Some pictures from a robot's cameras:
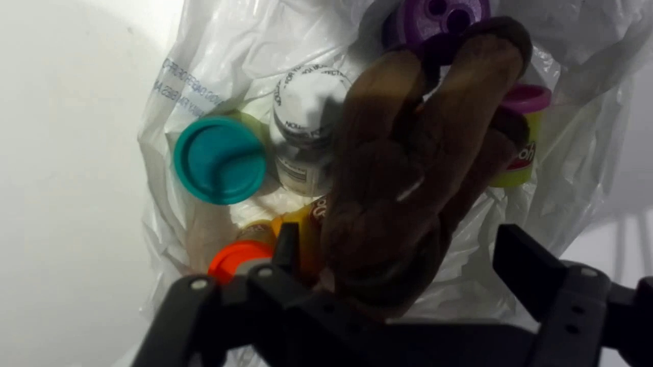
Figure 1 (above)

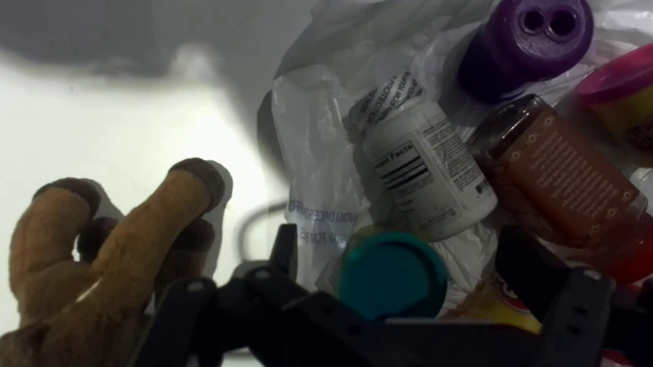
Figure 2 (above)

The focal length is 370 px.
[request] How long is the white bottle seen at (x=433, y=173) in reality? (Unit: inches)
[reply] approximately 3.2 in
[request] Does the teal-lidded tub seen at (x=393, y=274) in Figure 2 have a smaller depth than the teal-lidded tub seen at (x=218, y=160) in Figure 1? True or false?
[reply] true
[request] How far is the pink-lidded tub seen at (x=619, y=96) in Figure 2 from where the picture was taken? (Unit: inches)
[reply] approximately 7.6 in
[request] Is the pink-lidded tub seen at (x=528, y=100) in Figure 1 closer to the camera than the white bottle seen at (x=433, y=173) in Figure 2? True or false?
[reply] false
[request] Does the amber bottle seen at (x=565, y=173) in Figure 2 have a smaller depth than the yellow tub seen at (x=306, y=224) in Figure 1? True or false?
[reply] true
